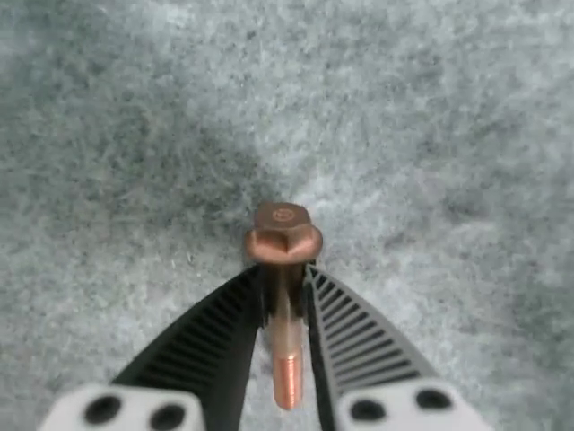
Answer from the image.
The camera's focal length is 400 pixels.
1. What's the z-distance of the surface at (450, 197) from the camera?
~127 millimeters
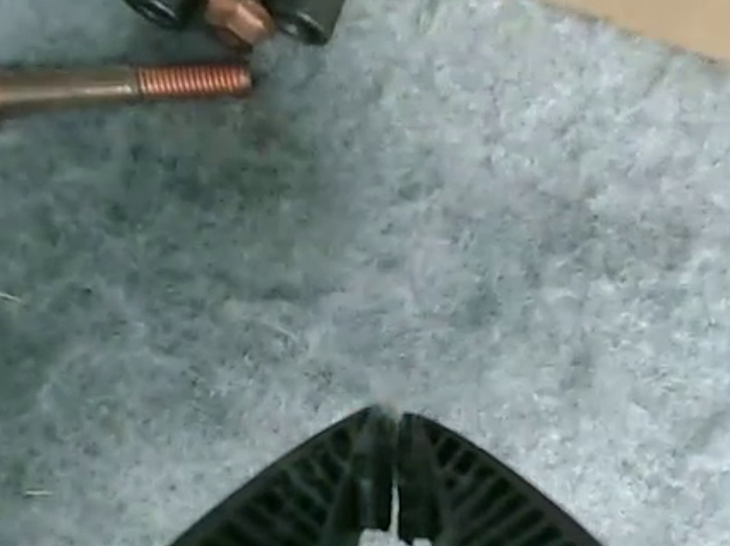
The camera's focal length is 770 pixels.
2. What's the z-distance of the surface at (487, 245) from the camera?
~199 millimeters
